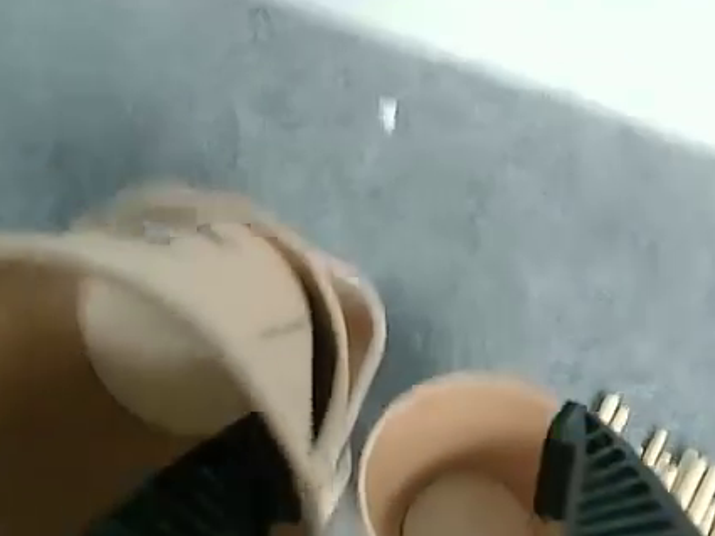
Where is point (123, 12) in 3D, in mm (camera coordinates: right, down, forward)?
(-122, -133, 398)

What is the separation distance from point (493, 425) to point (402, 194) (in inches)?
5.17

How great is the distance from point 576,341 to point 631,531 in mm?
250

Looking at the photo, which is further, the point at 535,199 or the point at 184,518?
the point at 535,199

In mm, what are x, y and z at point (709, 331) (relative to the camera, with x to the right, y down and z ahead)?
(158, 29, 343)

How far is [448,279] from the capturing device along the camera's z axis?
1.141 feet

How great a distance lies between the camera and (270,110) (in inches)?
14.91

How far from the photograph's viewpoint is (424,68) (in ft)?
1.282

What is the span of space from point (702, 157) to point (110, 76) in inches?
11.69

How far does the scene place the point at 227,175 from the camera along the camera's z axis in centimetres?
36.4

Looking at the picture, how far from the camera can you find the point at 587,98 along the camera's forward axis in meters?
0.383

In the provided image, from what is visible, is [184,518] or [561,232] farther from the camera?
[561,232]

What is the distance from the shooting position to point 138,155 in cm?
36.7

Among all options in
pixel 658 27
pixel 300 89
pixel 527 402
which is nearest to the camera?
pixel 527 402

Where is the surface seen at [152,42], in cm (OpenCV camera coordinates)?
(-10.5, -11.6, 39.2)

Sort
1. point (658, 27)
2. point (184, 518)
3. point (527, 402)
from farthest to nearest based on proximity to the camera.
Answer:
point (658, 27)
point (527, 402)
point (184, 518)

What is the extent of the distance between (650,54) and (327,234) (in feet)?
0.546

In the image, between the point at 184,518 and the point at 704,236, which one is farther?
the point at 704,236

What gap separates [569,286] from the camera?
34.8 cm

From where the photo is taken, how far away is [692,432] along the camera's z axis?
12.79 inches

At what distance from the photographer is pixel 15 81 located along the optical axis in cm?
38.0

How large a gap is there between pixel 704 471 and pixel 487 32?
22.1 cm

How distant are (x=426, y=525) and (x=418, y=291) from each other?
10.1cm
